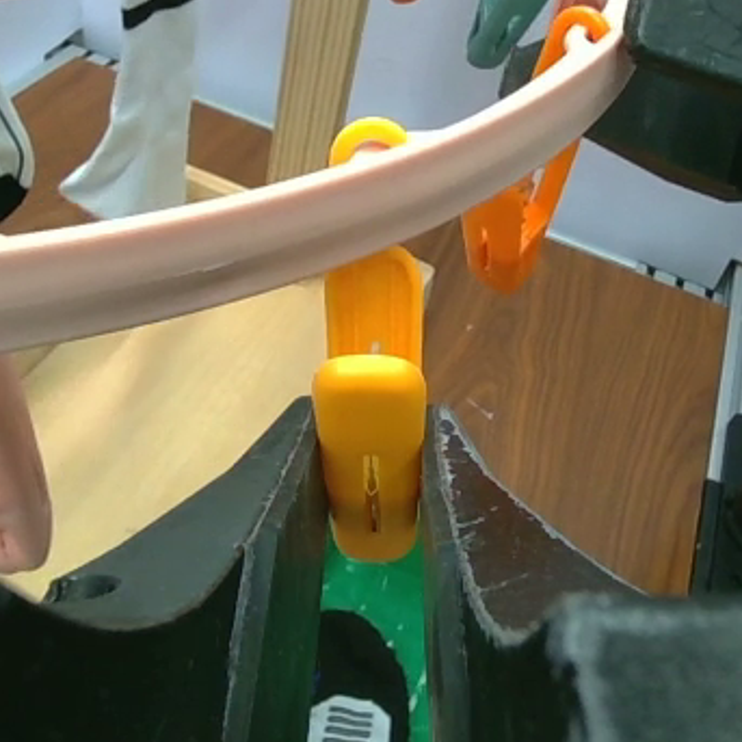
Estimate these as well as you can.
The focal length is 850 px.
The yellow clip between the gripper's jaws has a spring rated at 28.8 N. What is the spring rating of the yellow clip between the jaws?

It is 28.8 N.

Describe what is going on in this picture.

A dark gripper has its two jaws on either side of a yellow clip that hangs from a pale pink curved bar. Other clips hang from the rack nearby, and white sock-like fabric hangs at the upper left. Behind them are a light wooden structure, a brown wood-grain surface and a pale wall.

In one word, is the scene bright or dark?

Bright

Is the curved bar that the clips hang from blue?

No, the curved bar is pale pink.

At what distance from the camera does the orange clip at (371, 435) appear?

approximately 0.119 meters

